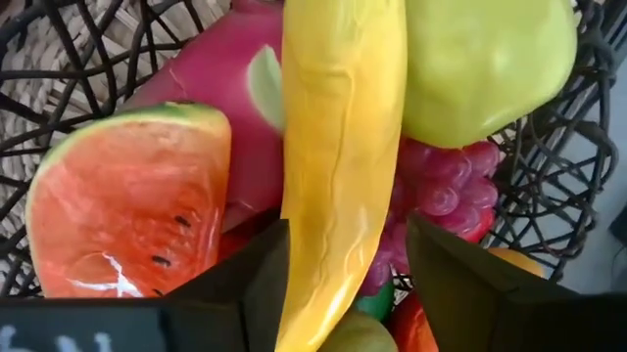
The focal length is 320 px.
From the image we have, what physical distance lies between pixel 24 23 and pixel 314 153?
0.174 meters

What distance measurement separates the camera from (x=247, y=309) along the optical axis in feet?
0.199

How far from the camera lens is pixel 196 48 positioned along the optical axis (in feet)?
0.394

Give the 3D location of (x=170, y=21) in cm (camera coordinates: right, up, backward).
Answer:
(-8.3, 9.0, -18.1)

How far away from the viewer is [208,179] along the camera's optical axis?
9.4cm

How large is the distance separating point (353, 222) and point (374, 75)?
1.81 inches

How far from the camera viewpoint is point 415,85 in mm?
108

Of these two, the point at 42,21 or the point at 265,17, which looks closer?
the point at 265,17

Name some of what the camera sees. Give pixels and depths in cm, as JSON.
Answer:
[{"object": "smooth yellow banana", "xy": [337, 167], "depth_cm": 9.8}]

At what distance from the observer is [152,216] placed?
3.94 inches

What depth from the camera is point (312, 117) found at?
3.80 inches

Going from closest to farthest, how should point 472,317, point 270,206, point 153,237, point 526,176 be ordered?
point 472,317 → point 153,237 → point 270,206 → point 526,176

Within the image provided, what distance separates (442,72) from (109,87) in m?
0.174

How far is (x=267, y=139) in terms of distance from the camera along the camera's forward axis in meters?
0.119

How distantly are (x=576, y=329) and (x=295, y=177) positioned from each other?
79 millimetres

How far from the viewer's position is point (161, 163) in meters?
0.094

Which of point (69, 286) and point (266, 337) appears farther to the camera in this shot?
point (69, 286)

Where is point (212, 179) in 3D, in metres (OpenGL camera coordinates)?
(-0.031, -0.001, -0.095)
